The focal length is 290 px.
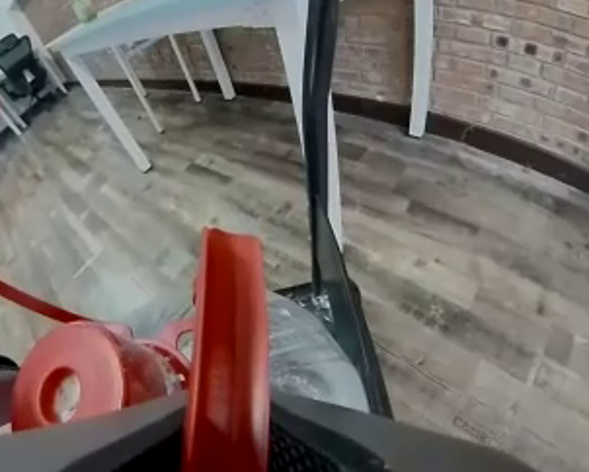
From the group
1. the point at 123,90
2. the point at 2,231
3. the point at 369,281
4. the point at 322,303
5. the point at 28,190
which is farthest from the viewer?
the point at 123,90

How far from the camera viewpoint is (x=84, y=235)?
1.148 meters

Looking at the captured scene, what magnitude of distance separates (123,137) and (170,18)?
937 millimetres

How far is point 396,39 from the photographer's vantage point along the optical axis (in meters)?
0.974

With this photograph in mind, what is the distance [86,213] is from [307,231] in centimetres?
111.8

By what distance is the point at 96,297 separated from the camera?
3.041 ft

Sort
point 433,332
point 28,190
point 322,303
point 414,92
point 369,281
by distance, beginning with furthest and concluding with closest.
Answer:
point 28,190
point 414,92
point 369,281
point 433,332
point 322,303

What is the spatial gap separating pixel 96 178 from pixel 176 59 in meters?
0.959

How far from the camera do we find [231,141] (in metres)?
1.361

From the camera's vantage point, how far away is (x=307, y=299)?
64.4 cm

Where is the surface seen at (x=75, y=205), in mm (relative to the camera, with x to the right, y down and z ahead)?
(-1173, -177, 1310)

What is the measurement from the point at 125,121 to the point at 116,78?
1.008 meters

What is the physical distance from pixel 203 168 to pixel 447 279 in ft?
3.437

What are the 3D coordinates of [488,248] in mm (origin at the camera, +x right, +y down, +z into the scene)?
(586, 34, 841)

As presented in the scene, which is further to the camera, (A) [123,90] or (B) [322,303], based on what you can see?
(A) [123,90]

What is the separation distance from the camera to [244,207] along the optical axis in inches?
42.67

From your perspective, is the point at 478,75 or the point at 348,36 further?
the point at 348,36

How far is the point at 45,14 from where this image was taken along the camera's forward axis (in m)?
1.983

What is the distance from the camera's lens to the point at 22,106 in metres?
2.597

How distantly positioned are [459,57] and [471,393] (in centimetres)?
101.1

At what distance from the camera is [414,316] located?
76.0cm

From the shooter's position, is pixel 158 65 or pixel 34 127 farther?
pixel 34 127

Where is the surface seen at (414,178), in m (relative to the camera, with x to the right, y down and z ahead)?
(0.430, -0.204, 1.044)
